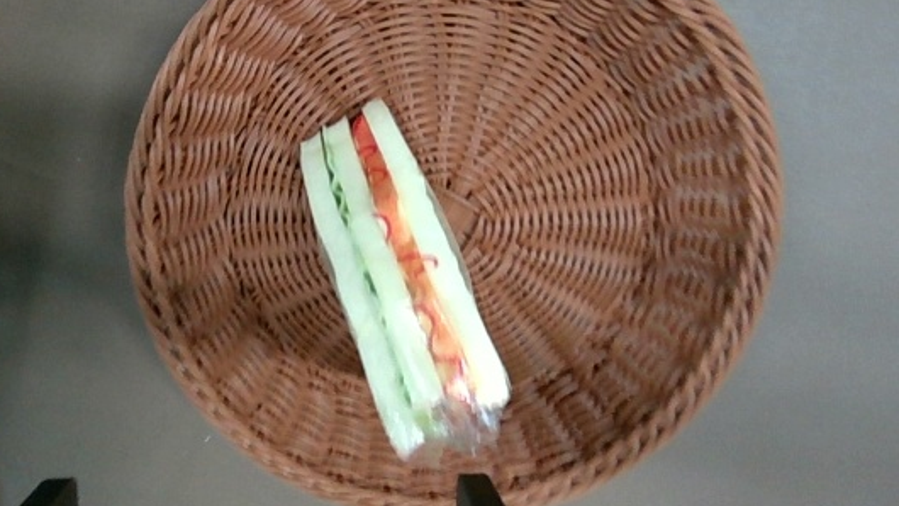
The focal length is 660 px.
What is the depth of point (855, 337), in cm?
35.8
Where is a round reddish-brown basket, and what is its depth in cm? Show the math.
Pixel: (572, 94)
Edges: (128, 225), (779, 177)
Apparent size = √((779 - 128)² + (225 - 177)²) = 653 px
Actual size ≈ 28.8 cm
Depth = focal length × actual size / apparent size = 660 × 28.8 / 653 = 29.1 cm
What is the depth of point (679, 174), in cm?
31.7
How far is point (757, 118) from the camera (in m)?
0.28
